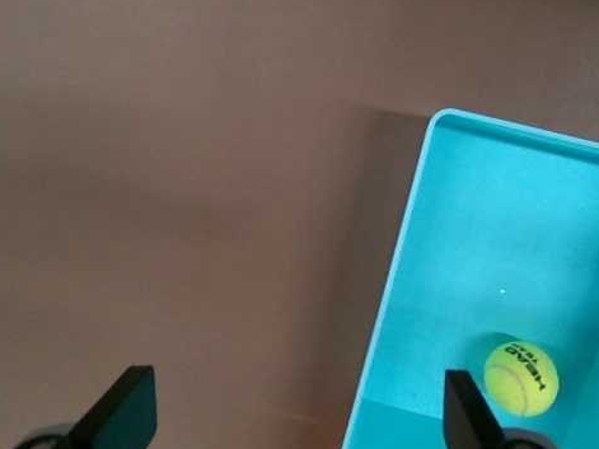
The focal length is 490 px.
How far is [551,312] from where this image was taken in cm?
47.0

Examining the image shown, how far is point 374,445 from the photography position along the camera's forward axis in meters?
0.464

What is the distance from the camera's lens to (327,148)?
463 millimetres

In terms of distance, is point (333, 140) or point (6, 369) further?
point (6, 369)

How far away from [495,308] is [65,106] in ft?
1.533

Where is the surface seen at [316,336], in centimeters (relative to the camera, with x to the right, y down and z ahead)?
(1.8, 11.5, 51.2)

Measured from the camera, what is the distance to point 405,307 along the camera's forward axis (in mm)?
491

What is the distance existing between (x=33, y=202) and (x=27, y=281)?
8.8 centimetres

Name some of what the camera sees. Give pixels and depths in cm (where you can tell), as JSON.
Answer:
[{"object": "blue bin", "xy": [399, 276]}, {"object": "tennis ball", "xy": [519, 378], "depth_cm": 43.2}]

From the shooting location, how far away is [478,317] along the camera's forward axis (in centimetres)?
48.2

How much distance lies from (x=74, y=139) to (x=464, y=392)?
47.3 cm

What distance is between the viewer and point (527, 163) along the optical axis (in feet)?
1.438

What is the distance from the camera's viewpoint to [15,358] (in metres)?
0.571

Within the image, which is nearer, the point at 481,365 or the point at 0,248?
the point at 481,365

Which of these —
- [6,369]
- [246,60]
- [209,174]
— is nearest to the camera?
[246,60]

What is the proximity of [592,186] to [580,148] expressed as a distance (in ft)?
0.252

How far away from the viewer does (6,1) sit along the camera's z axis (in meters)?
0.476

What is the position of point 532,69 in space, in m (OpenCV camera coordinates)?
(0.207, -0.138, 0.417)
